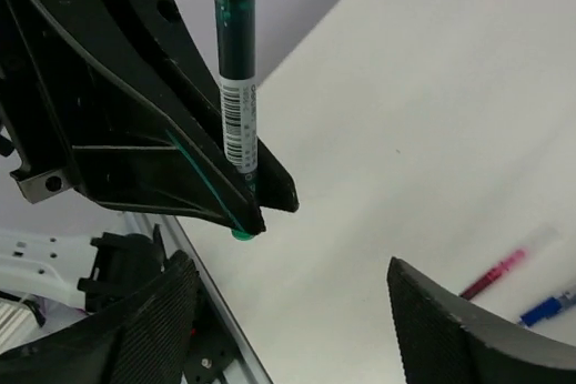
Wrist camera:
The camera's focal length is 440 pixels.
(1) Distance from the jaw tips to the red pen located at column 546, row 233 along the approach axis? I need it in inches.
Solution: 5.4
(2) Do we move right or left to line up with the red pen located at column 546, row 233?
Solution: right
